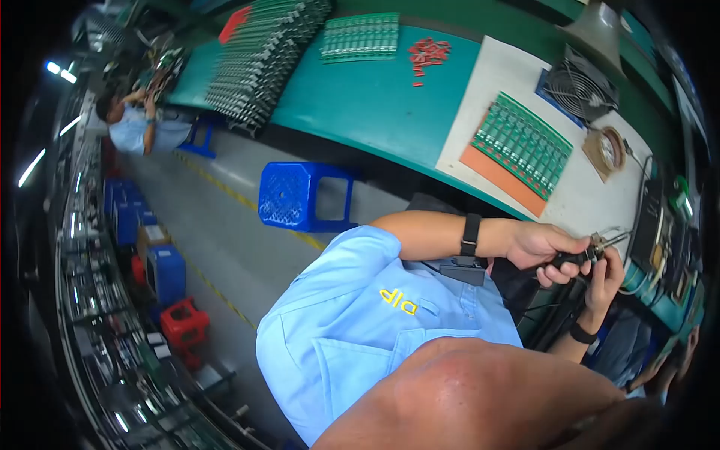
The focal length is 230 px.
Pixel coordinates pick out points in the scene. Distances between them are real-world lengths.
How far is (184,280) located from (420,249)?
2402 mm

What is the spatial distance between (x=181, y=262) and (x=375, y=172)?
2059mm

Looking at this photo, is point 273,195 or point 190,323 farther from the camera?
point 190,323

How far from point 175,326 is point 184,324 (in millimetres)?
103

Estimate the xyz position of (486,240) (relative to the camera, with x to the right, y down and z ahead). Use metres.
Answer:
(0.177, 0.026, 0.307)

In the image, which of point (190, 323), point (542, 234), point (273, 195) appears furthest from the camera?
point (190, 323)

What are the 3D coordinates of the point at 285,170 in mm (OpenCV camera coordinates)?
(-310, -198, 835)

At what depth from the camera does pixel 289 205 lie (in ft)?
2.79

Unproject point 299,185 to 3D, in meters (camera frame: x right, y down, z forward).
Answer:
(-0.250, -0.135, 0.834)

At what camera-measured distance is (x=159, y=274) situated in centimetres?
142.3

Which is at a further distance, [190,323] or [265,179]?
[190,323]

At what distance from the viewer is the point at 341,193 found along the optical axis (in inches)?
48.79

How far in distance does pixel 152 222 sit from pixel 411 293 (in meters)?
2.61

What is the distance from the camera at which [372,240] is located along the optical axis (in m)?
0.33

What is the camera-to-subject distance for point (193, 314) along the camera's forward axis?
158.0 centimetres

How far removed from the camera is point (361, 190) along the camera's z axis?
47.40 inches

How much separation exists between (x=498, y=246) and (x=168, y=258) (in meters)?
2.54

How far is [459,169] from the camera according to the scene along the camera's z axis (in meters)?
0.35

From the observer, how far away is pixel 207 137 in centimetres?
143.0

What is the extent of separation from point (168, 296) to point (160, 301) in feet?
0.41

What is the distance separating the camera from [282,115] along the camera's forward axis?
0.47m

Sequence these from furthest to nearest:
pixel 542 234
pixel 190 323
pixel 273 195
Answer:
pixel 190 323 > pixel 273 195 > pixel 542 234
